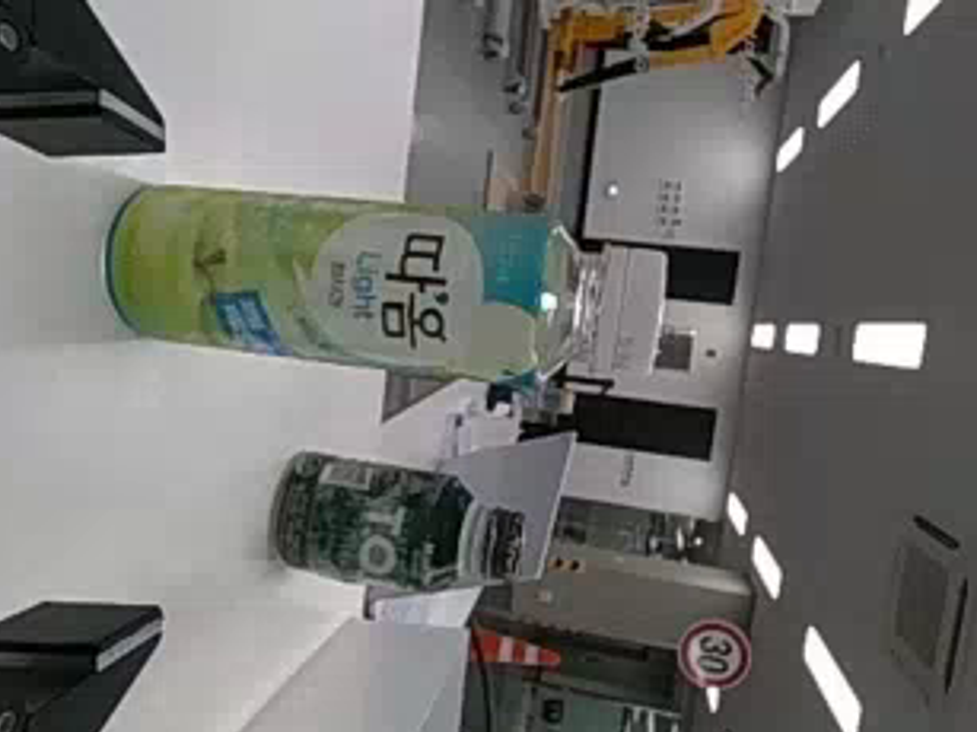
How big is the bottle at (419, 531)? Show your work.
Real size: about 13.1 cm
Opposite edges: (275, 507), (520, 548)
Size in pixels = sqrt((520 - 275)^2 + (548 - 507)^2) = 248 px
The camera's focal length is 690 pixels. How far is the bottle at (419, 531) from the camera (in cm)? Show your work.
Depth = focal length * real size / size in pixels = 690 * 13.1 / 248 = 36.4 cm
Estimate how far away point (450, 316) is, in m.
0.201
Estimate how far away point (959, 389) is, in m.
3.673
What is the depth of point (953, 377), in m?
3.771
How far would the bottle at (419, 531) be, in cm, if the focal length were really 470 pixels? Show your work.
Depth = focal length * real size / size in pixels = 470 * 13.1 / 248 = 24.8 cm
